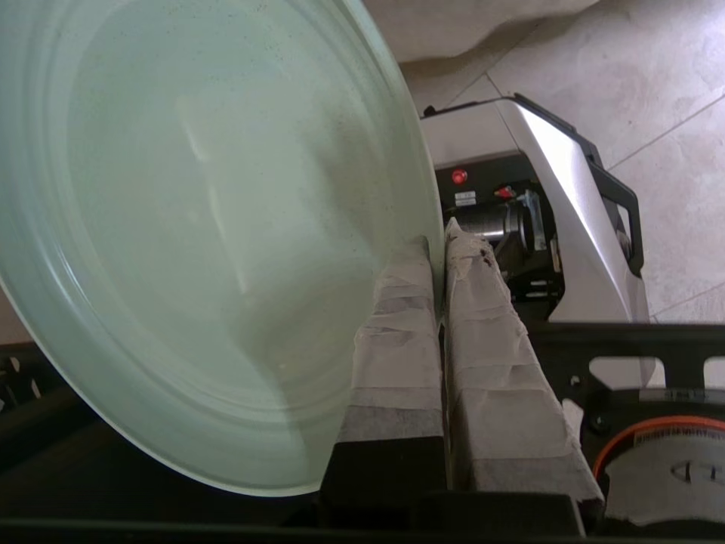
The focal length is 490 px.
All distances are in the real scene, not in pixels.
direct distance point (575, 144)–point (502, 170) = 14.0 cm
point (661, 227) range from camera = 100.3 cm
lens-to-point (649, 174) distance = 97.7 cm
